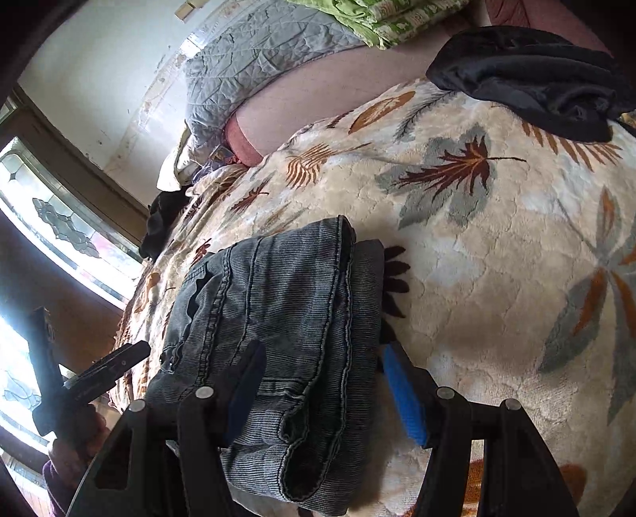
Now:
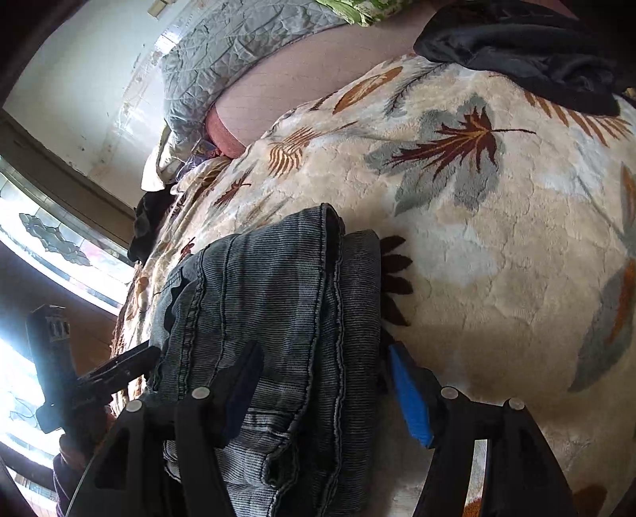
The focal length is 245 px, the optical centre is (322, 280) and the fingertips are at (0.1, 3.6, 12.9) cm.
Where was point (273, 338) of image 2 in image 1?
[291, 323]
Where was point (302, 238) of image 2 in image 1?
[322, 242]
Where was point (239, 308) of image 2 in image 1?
[263, 297]
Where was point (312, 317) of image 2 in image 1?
[326, 306]
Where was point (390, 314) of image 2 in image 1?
[389, 308]
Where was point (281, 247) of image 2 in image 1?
[303, 248]
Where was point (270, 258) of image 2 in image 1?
[294, 257]
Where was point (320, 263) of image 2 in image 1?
[335, 263]
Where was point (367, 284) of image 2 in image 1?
[372, 282]
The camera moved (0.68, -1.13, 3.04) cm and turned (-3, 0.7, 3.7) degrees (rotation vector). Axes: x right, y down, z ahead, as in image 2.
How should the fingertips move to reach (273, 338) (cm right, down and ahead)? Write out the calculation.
Same point in image 1: (291, 323)
Lens distortion: small
Corrected for the turn = (291, 323) rotated by (3, -0.7, -3.7) degrees = (291, 312)
Disparity in y = 312 - 338 = -26 px
Pixels from centre = 312 - 280 = 32 px
Depth = (focal length · move down - pixels from centre · move ahead) / disparity = (245 · (-1.13) - 32 · 3.04) / (-26) = (-276.85 - 97.28) / (-26) = -374.13 / (-26) = 14.4 cm
Right of the camera ≈ -3.0 cm
Down from the camera ≈ 3.5 cm
From the fingertips = (right, down, depth) - fingertips = (-3.0, 3.5, 14.4) - (0.1, 3.6, 12.9) = (-3.1, -0.1, 1.5) cm
Is that point where the fingertips would close? maybe
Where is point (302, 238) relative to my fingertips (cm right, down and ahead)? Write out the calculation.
Same point in image 1: (322, 242)
Lens distortion: small
Corrected for the turn = (322, 242) rotated by (3, -0.7, -3.7) degrees = (316, 229)
Disparity in x = 316 - 302 = 14 px
Pixels from centre = 316 - 322 = -6 px
Depth = (focal length · move right - pixels from centre · move ahead) / disparity = (245 · 0.68 - (-6) · 3.04) / 14 = (166.6 - (-18.24)) / 14 = 184.84 / 14 = 13.2 cm
Right of the camera = (x - centre x) · depth / focal length = (302 - 322) · 13.2 / 245 = -1.1 cm
Down from the camera = (y - centre y) · depth / focal length = (238 - 280) · 13.2 / 245 = -2.3 cm
From the fingertips = (right, down, depth) - fingertips = (-1.1, -2.3, 13.2) - (0.1, 3.6, 12.9) = (-1.2, -5.9, 0.3) cm
Is that point where the fingertips would close? no
